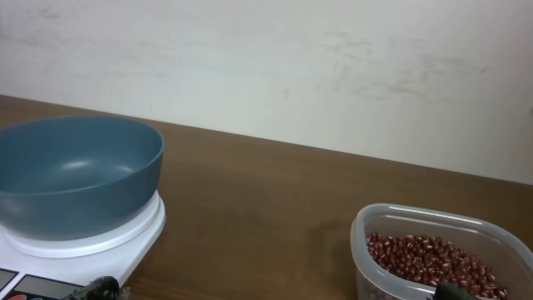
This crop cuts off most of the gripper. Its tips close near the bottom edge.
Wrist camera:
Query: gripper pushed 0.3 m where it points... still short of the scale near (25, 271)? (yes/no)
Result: No.
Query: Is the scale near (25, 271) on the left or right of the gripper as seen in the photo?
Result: Left.
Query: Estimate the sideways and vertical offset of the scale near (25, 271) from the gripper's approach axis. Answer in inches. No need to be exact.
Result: 9 in to the left, then 5 in down.
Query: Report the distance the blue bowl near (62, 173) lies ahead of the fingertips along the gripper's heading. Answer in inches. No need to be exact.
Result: 10 in.
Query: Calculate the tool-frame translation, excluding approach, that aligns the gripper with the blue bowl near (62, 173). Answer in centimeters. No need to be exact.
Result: 25 cm to the left, then 8 cm down.
